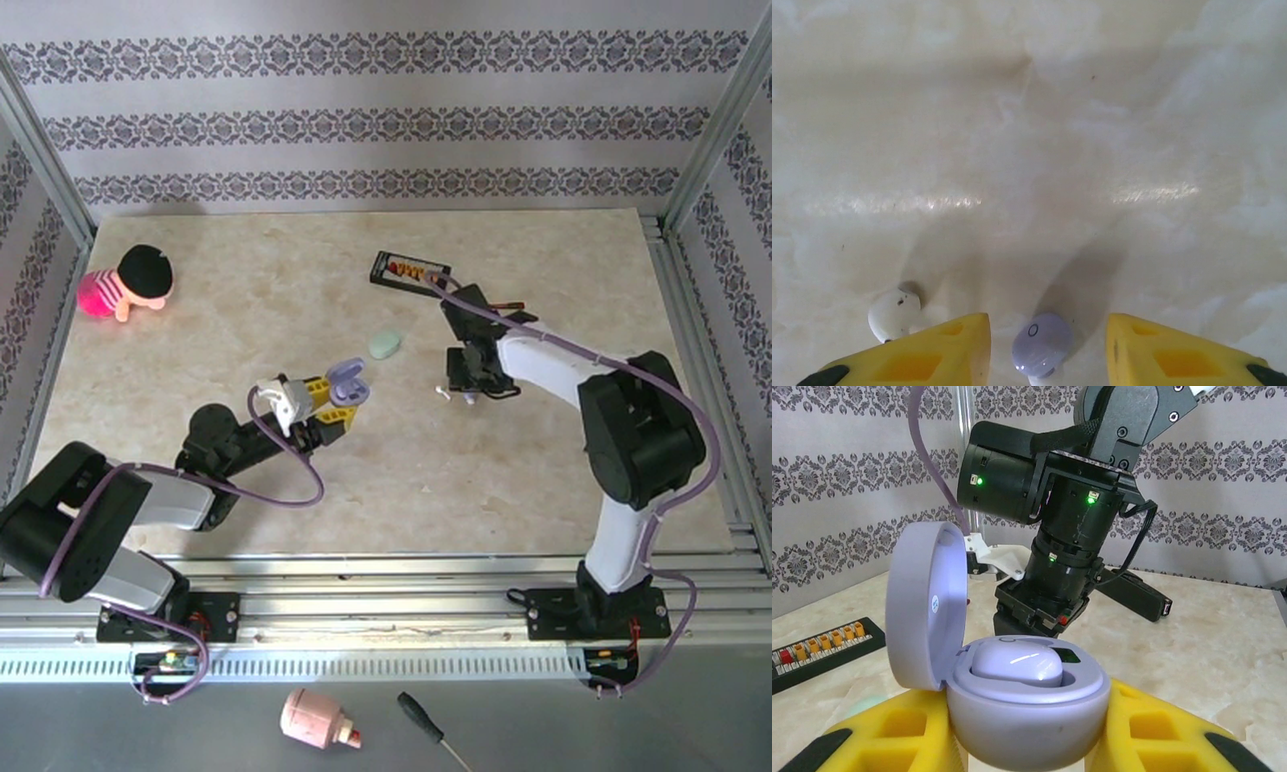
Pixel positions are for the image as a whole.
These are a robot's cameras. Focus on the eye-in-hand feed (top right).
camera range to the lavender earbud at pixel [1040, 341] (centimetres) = 11
